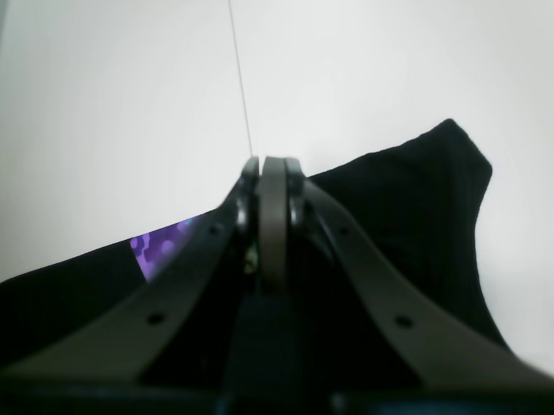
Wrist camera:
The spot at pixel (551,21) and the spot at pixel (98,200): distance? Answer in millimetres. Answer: About 393 mm
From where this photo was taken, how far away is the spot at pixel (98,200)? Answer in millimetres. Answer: About 335 mm
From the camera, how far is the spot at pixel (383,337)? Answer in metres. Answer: About 0.056 m
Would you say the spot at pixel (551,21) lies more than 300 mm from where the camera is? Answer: Nope
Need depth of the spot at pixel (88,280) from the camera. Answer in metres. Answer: About 0.315 m
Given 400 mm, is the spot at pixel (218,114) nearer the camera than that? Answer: Yep
